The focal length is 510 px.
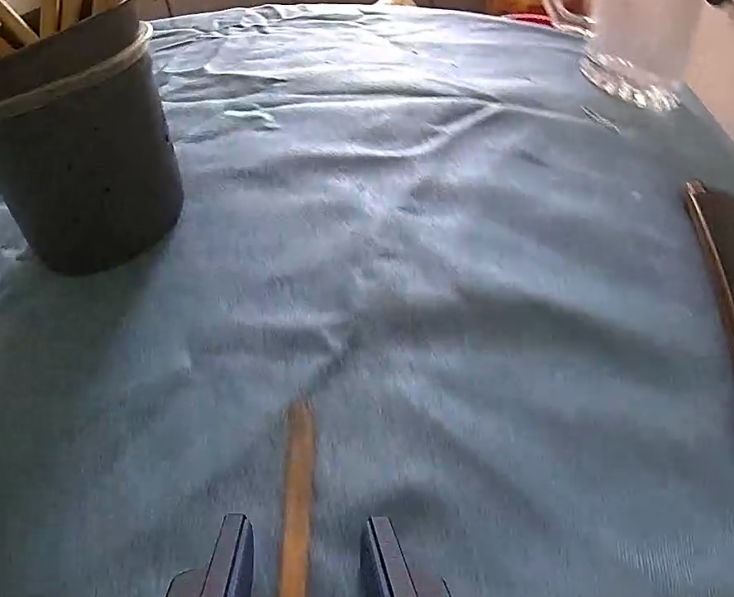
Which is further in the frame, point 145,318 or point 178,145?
point 178,145

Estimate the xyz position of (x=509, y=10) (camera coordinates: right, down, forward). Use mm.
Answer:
(332, -658, 979)

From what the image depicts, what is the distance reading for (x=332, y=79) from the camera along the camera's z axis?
30.1 cm

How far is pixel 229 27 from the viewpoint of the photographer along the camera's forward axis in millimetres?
398

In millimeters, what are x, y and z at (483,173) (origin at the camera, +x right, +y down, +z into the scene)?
(55, -60, 230)

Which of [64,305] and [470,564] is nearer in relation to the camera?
[470,564]

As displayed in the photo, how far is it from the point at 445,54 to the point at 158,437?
1.048 ft

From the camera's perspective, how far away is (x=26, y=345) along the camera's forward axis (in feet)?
0.535

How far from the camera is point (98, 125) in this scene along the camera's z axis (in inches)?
5.94

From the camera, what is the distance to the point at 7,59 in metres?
0.114

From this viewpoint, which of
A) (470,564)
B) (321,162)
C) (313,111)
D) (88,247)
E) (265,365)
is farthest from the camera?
(313,111)

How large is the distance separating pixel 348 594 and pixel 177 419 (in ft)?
0.242

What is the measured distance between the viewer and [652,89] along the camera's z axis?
30.8 cm

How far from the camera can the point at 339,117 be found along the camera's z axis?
26.5 centimetres

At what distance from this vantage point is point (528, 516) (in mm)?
125

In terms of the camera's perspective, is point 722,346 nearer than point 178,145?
Yes

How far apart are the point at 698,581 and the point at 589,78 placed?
1.103ft

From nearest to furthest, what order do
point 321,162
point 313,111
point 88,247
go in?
point 88,247, point 321,162, point 313,111

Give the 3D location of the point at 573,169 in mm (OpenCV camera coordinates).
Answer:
(104, -68, 238)

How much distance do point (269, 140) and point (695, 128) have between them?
0.294 m

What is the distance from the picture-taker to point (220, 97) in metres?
0.290

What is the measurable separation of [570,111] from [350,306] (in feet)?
0.699
